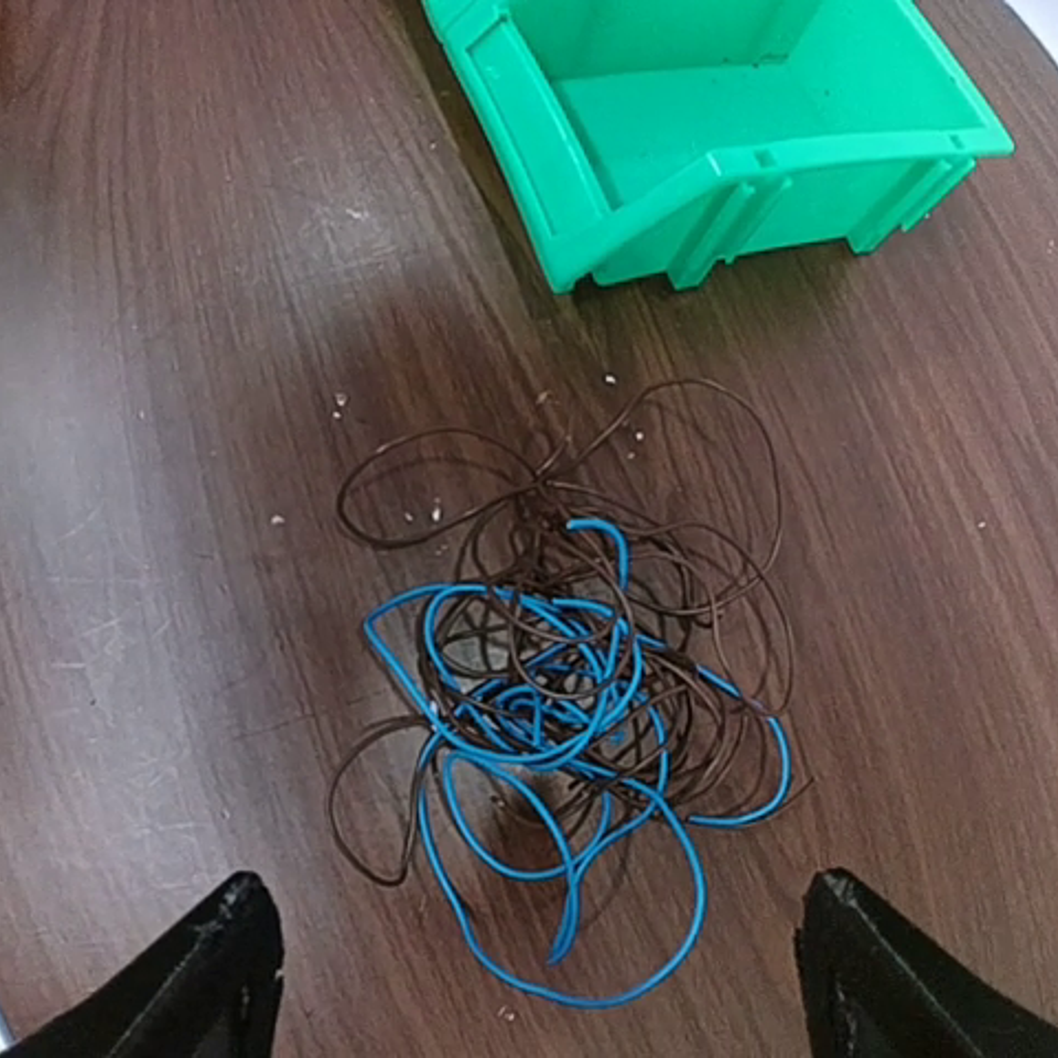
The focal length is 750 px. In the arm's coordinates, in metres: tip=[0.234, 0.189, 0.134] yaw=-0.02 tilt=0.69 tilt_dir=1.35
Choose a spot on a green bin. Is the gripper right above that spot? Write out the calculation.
Green bin: at (673, 137)
Spot straight below the gripper: (474, 822)
Error right in the picture ~ 0.079 m
Error up in the picture ~ 0.255 m
Picture right, in the arm's axes = (cos(yaw), sin(yaw)) = (cos(-0.02), sin(-0.02)) = (1.000, -0.020)
Picture up, in the arm's axes = (-sin(yaw), cos(yaw)) = (0.020, 1.000)
Move = error right * picture right + error up * picture up = 0.079 * (1.000, -0.020) + 0.255 * (0.020, 1.000) = (0.084, 0.253) m
New position = tip + move = (0.234, 0.189) + (0.084, 0.253) = (0.318, 0.442) m
Distance to move = sqrt(0.084**2 + 0.253**2) = 0.267 m
Lined up (within 0.02 m)? 0.267 >= 0.02, so no
